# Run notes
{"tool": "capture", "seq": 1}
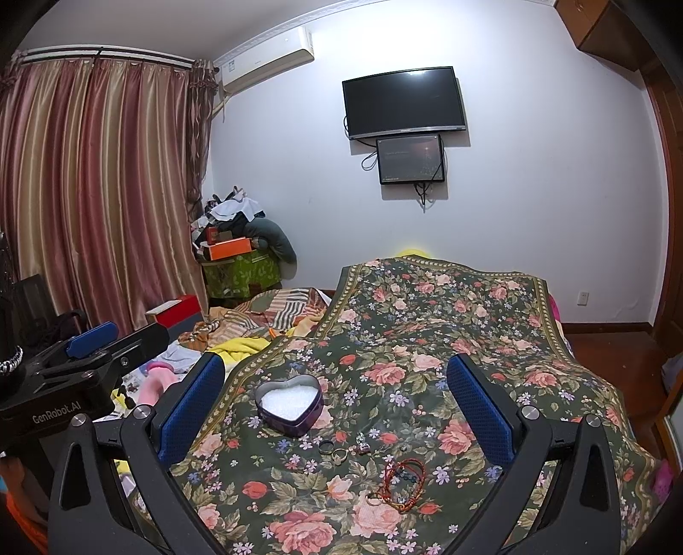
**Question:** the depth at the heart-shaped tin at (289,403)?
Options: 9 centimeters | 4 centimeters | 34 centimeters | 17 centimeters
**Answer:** 34 centimeters

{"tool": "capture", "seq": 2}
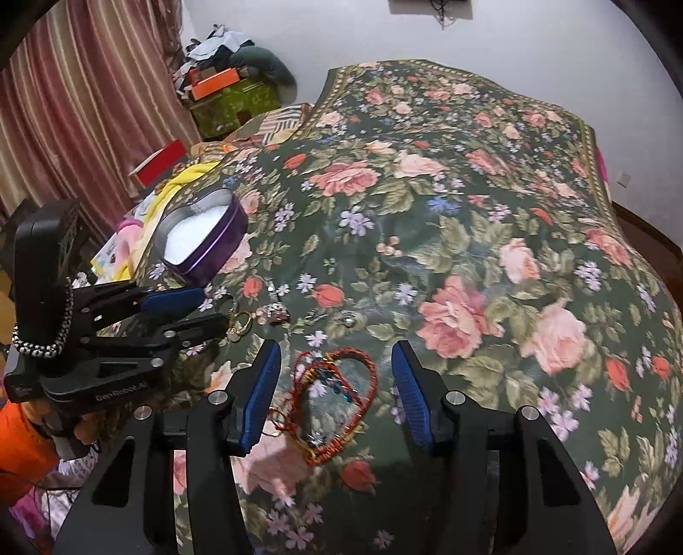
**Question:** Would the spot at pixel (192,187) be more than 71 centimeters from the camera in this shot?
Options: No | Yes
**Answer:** No

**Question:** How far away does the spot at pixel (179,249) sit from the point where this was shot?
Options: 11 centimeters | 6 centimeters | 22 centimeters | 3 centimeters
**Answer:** 22 centimeters

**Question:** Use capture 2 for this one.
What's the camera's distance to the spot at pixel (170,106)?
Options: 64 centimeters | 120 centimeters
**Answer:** 120 centimeters

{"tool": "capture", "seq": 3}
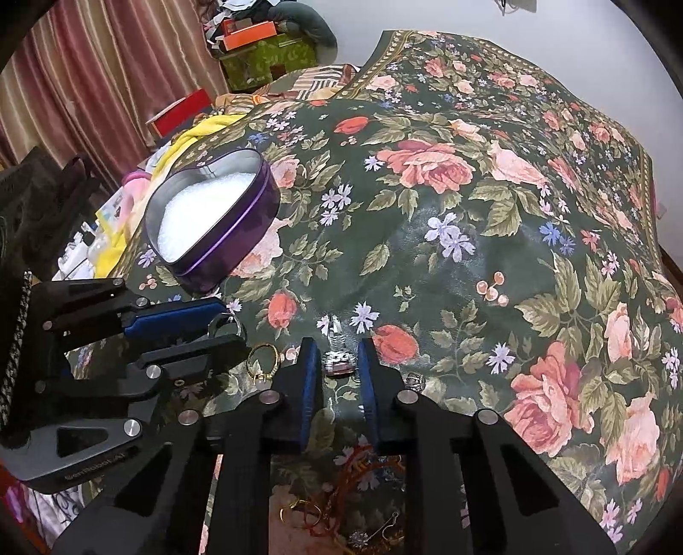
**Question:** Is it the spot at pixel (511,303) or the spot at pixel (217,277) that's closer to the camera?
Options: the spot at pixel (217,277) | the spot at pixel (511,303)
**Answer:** the spot at pixel (511,303)

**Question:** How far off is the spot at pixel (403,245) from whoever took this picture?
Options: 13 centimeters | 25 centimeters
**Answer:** 13 centimeters

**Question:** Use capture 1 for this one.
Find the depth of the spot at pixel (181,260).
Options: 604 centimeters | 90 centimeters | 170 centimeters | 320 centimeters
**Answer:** 170 centimeters

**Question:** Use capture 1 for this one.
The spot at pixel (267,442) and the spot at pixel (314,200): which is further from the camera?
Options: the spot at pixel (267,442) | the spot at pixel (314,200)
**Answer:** the spot at pixel (314,200)

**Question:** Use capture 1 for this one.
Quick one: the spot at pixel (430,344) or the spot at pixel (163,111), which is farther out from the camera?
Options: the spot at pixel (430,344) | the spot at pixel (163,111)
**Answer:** the spot at pixel (163,111)

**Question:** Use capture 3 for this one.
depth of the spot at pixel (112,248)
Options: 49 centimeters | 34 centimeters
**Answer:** 34 centimeters

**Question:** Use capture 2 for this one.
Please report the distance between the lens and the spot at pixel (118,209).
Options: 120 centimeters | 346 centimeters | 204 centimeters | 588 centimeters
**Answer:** 120 centimeters

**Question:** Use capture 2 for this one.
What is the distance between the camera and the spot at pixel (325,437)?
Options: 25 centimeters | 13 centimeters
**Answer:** 13 centimeters

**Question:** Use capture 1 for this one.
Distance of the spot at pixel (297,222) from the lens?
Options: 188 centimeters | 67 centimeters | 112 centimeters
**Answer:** 188 centimeters

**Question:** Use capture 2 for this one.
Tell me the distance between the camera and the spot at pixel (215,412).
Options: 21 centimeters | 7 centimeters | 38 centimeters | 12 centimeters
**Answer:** 7 centimeters

